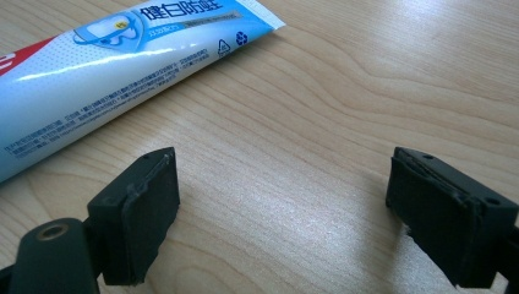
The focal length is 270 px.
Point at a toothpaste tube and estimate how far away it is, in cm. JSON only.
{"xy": [78, 77], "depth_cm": 9.9}
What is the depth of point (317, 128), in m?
0.119
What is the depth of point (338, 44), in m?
0.144
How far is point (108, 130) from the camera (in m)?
0.120
